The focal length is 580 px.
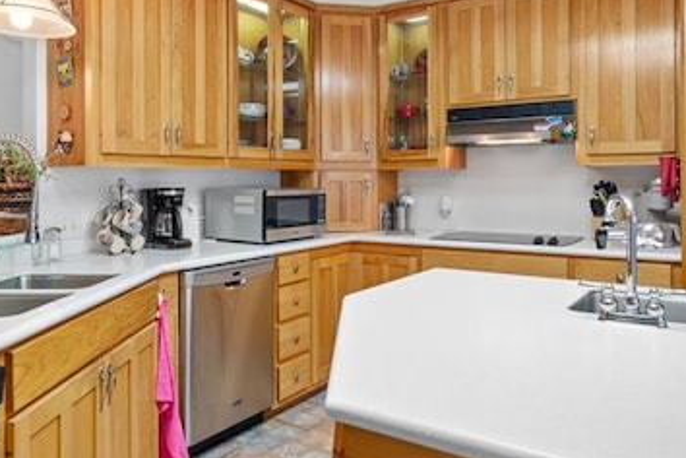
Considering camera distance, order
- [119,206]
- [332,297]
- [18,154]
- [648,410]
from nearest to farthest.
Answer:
[648,410] → [18,154] → [119,206] → [332,297]

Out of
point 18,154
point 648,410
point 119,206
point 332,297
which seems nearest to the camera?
point 648,410

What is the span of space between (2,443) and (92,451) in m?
0.45

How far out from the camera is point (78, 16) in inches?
93.5

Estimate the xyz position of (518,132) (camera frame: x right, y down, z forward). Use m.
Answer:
(0.99, -0.55, 3.28)

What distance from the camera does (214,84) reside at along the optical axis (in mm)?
3017

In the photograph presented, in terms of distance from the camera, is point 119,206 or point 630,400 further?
point 119,206

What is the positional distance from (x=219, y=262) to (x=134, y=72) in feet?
3.13

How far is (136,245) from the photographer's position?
2797 mm

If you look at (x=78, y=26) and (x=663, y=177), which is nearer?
(x=78, y=26)

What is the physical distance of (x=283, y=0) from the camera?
3437mm

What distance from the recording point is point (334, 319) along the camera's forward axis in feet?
11.3

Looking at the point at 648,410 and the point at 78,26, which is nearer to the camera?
the point at 648,410

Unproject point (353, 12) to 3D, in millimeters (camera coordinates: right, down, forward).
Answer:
(69, -1440, 3758)

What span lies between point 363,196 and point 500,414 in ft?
9.72

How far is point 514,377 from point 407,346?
0.25 metres

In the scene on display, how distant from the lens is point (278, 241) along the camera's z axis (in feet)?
10.5

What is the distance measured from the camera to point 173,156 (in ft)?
9.20

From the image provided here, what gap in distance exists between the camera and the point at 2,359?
1392 millimetres

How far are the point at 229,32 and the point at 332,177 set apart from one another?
3.85 feet

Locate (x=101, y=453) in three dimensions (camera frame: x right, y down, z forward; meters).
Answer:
(-0.77, 0.70, 1.87)

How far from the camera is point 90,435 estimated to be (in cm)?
179

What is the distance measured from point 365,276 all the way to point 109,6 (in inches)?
79.7
